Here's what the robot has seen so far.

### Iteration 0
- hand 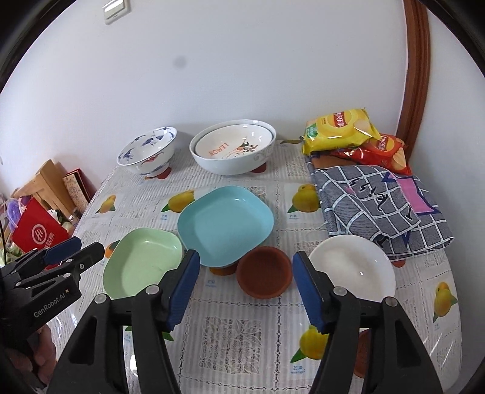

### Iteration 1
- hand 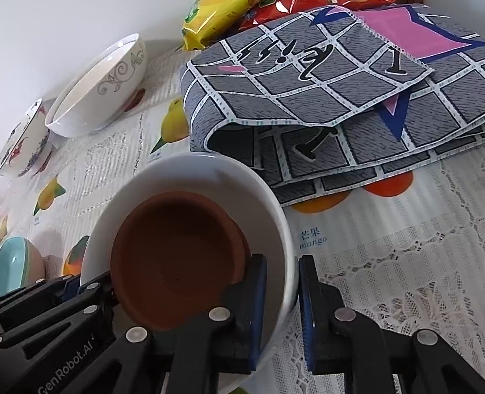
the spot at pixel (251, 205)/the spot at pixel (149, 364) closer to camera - the spot at pixel (149, 364)
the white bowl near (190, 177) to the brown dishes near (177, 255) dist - 4.2 cm
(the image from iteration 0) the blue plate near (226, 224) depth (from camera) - 31.5 cm
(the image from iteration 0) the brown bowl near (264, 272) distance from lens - 23.6 cm
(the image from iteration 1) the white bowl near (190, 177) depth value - 14.4 cm
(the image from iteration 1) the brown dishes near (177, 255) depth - 13.8 cm
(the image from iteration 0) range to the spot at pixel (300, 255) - 10.3 cm
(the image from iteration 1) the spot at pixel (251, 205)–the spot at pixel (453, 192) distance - 12.4 cm
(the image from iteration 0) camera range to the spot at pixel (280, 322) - 20.5 cm
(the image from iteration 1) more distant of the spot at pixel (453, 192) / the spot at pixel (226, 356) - the spot at pixel (453, 192)
